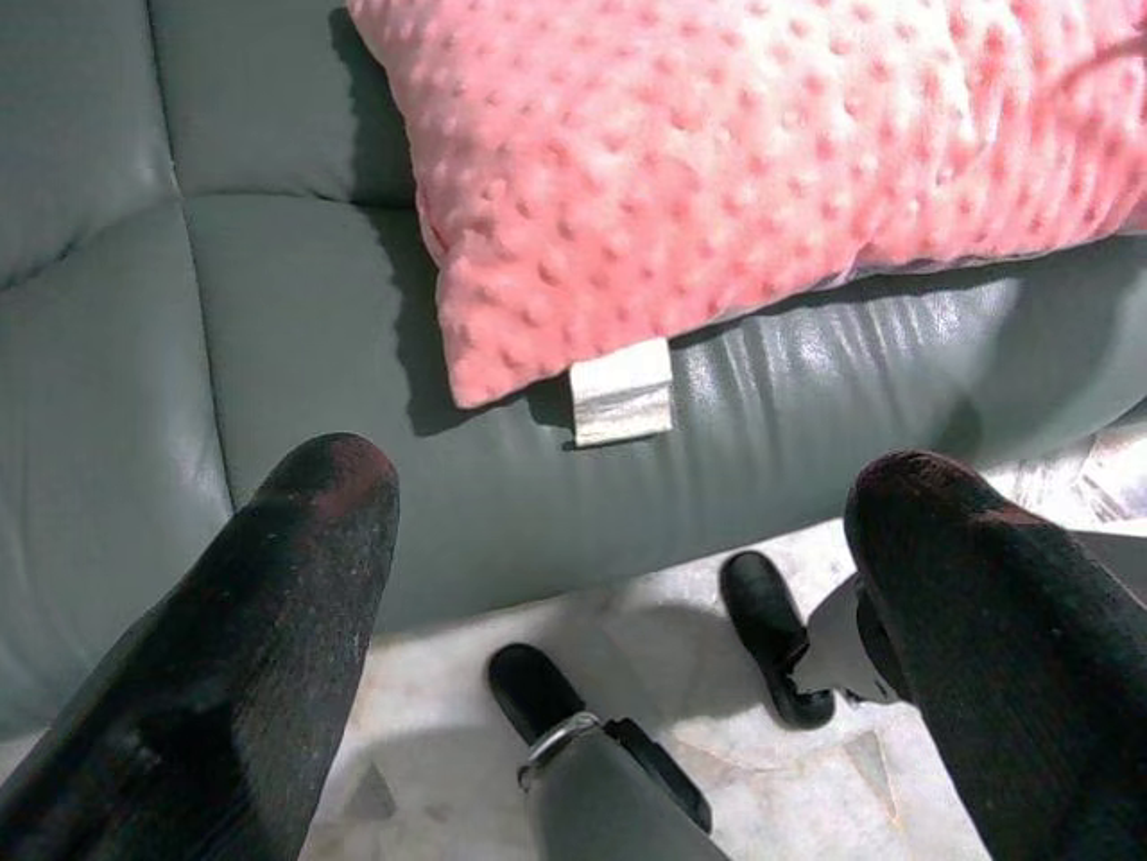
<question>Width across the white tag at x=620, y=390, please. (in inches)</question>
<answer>The white tag at x=620, y=390: about 1.7 inches.</answer>
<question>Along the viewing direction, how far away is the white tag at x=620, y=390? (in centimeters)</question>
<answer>The white tag at x=620, y=390 sits about 31.2 centimeters away.</answer>
